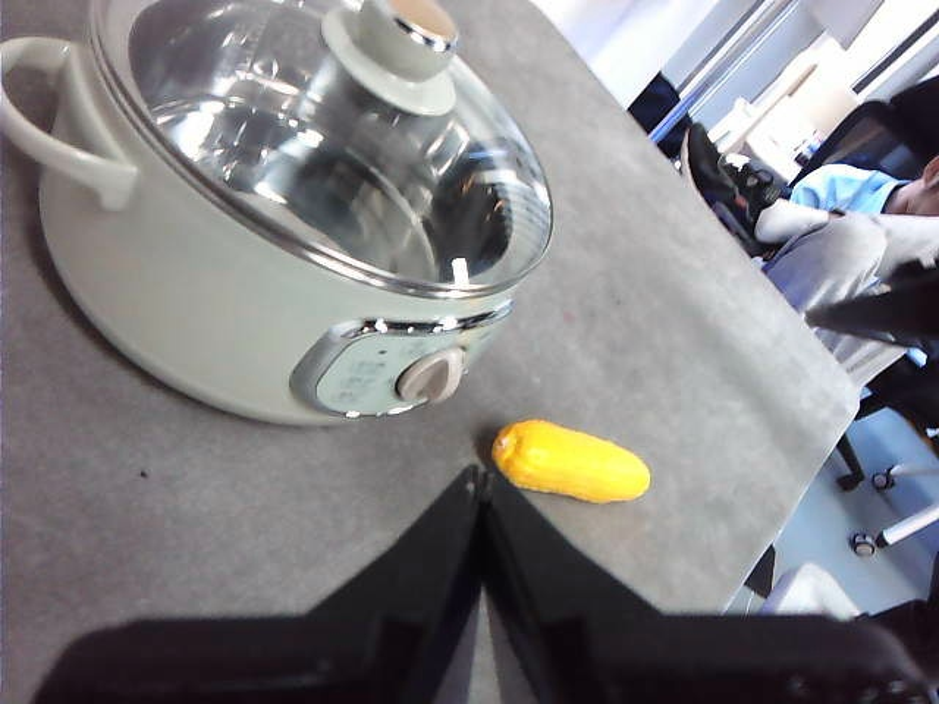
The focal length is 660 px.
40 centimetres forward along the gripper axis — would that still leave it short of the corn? No.
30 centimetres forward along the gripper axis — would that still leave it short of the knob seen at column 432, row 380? No.
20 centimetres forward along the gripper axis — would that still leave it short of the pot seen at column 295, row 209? Yes.
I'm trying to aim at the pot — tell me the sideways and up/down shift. Left by 11.9 centimetres / up by 0.8 centimetres.
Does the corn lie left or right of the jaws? Right.
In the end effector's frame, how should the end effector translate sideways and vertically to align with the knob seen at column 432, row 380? Left by 2.4 centimetres / down by 5.9 centimetres.
